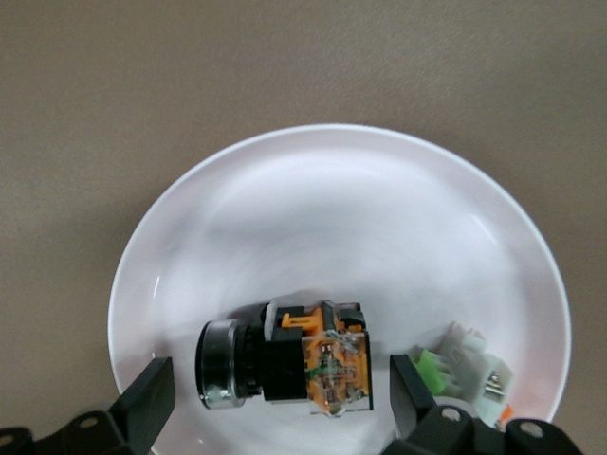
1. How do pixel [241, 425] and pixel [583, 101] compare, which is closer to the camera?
pixel [583, 101]
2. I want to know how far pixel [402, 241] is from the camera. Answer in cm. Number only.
15
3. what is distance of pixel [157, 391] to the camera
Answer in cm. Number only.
13
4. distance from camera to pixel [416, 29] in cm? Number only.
14
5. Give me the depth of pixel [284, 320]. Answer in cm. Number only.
15
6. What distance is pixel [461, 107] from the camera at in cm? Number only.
14
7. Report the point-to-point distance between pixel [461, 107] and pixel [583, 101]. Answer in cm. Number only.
5
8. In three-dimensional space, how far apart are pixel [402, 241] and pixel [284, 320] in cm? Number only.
6
